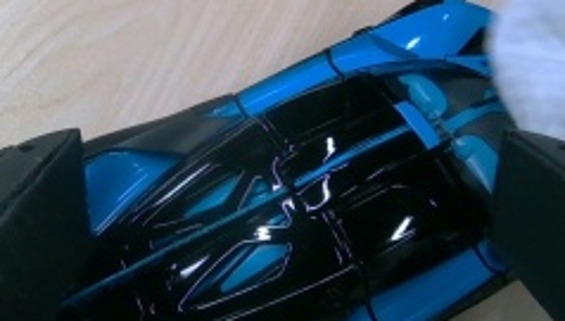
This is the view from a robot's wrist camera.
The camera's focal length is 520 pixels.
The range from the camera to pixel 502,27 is 0.113 metres.
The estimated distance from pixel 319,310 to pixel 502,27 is 0.071 metres.
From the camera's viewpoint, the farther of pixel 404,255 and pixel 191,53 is pixel 191,53.
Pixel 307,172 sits 0.097 metres from the camera.
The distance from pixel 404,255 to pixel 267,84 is 0.048 metres.
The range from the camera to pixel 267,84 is 0.117 metres.
